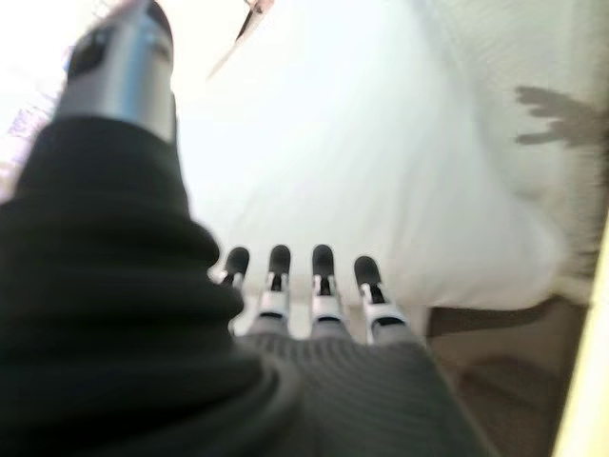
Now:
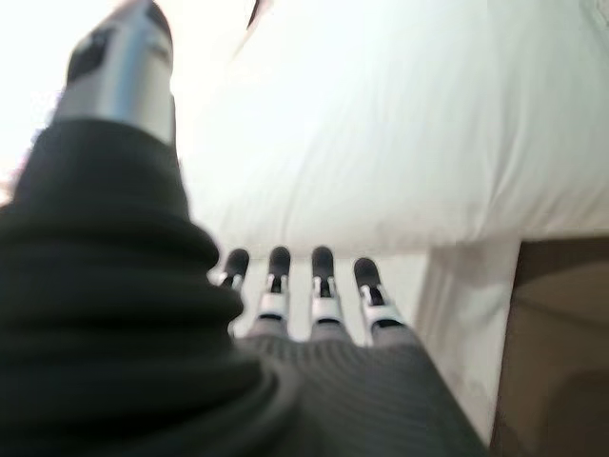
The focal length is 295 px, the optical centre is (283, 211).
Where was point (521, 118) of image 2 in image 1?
[428, 198]
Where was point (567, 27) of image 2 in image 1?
[479, 121]
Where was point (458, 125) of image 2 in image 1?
[379, 194]
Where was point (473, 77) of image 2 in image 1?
[396, 154]
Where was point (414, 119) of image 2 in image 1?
[346, 181]
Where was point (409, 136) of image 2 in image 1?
[341, 196]
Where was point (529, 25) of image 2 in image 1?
[447, 115]
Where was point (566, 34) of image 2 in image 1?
[476, 128]
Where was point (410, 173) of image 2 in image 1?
[337, 230]
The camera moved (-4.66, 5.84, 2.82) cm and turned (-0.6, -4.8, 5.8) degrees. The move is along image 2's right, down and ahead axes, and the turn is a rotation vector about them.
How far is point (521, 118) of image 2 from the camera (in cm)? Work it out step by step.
Match in image 1: (428, 198)
Lens distortion: too large to triangulate
Depth by eye ≈ 31.8 cm
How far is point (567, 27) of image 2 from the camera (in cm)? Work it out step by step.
Match in image 1: (479, 121)
Lens distortion: too large to triangulate
Depth by eye ≈ 33.1 cm
